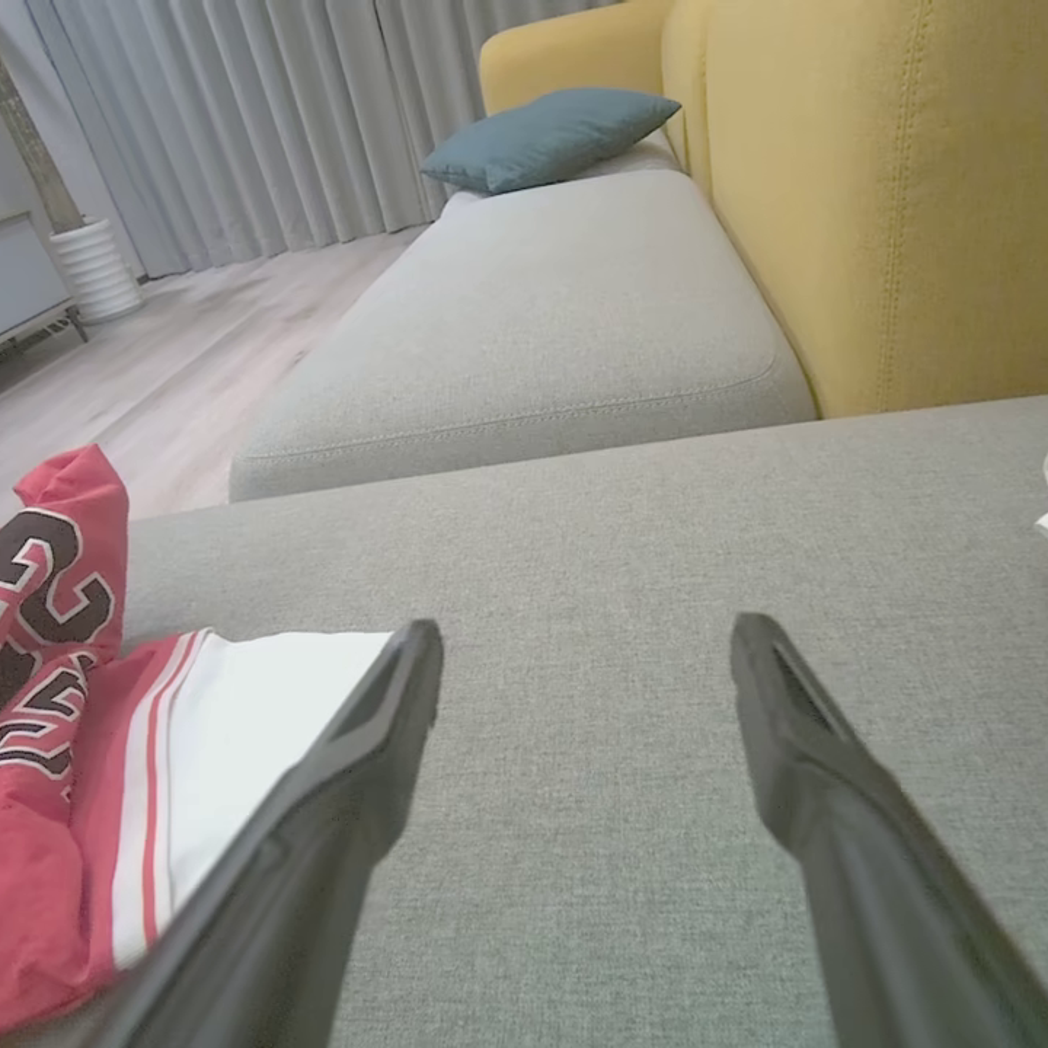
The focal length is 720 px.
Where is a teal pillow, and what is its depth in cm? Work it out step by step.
Pixel: (526, 147)
Opposite edges: (442, 180), (659, 97)
Apparent span = sqrt((659 - 442)^2 + (180 - 97)^2) = 232 px
True span ≈ 52.3 cm
Distance from the camera = focal length * true span / apparent span = 720 * 52.3 / 232 = 162.3 cm
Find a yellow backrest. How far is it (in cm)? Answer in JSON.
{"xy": [1018, 176], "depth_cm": 44.4}
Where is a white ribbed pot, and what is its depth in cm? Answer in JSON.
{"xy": [105, 288], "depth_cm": 303.0}
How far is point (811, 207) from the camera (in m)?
0.603
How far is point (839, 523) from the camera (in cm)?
33.7
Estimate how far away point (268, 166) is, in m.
3.441
